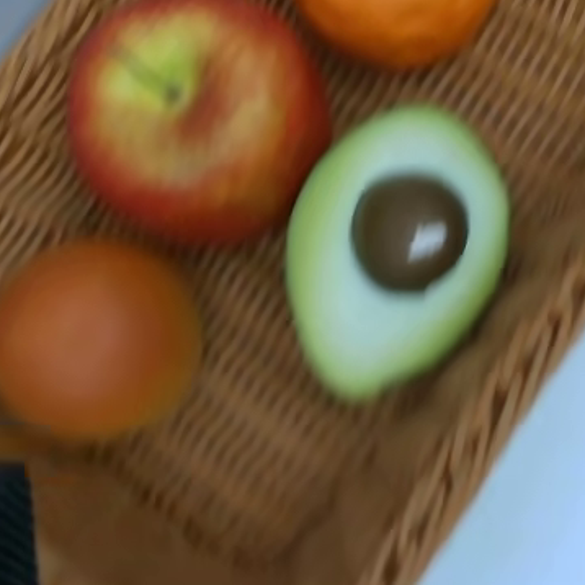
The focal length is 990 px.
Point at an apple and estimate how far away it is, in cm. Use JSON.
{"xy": [200, 131], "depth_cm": 26.4}
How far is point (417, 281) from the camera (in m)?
0.27
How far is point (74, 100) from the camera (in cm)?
27.5
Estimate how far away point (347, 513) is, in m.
0.29
